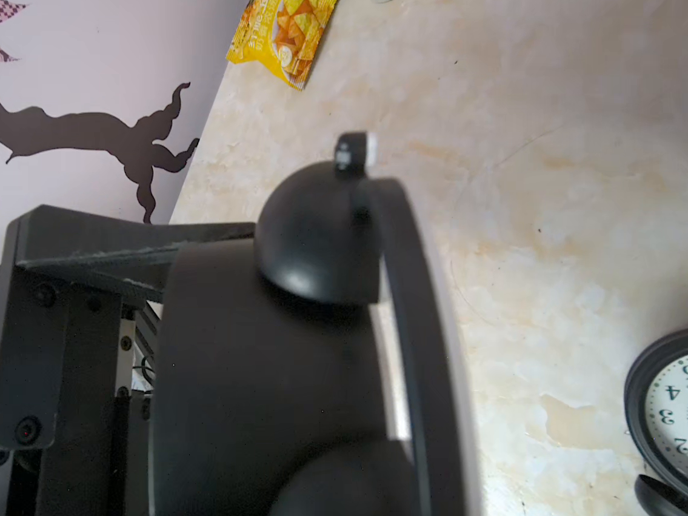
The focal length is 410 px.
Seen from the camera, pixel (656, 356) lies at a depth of 24.4 cm.
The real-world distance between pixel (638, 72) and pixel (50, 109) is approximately 61.6 cm.
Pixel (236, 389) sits 6.9 cm from the camera.
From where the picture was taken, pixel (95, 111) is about 53.3 cm away.
